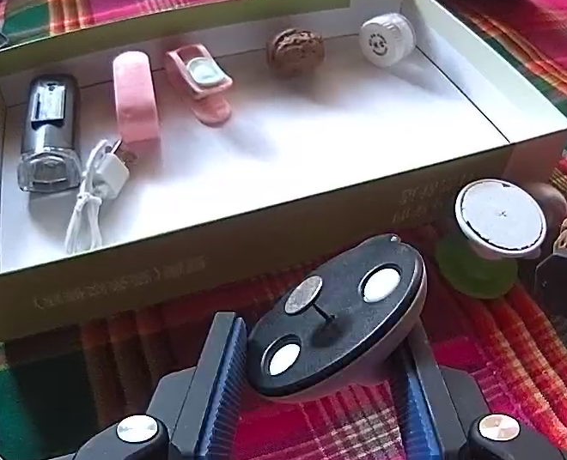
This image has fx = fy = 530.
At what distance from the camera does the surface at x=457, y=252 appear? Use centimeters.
The surface at x=457, y=252 sits about 18.8 cm away.
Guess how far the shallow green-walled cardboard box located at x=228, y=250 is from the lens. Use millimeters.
Around 171 mm.
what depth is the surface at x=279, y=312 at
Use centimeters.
It's roughly 12.5 cm from the lens.
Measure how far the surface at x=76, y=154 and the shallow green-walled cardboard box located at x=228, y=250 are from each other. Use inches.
It comes to 3.4 in.
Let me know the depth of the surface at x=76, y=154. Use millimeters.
207 mm or so.
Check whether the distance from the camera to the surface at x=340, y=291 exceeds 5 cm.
Yes
